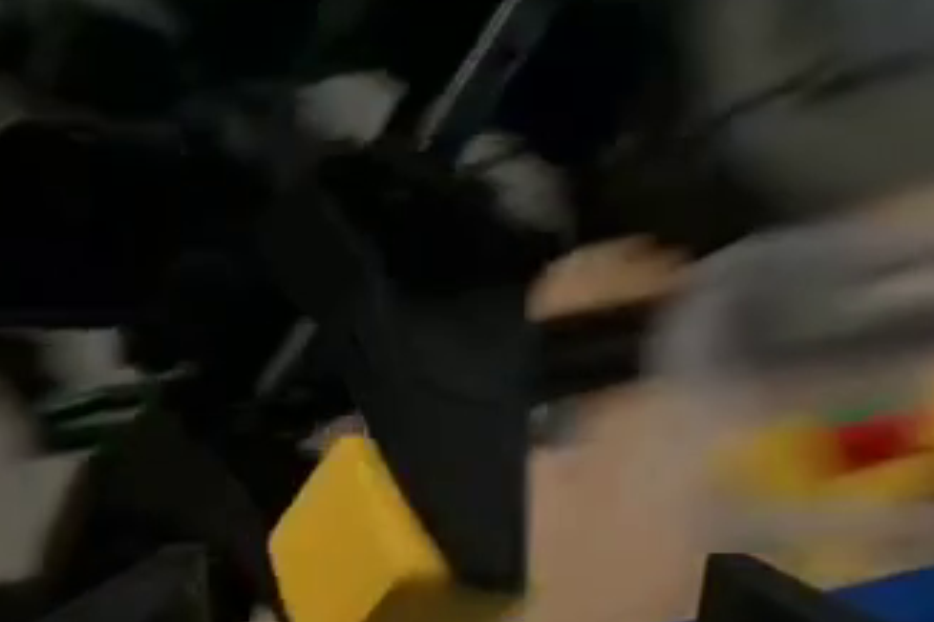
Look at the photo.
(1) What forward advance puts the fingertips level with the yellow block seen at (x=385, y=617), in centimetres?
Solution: 3.0 centimetres.
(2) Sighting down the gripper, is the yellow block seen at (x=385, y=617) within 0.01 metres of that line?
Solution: No.
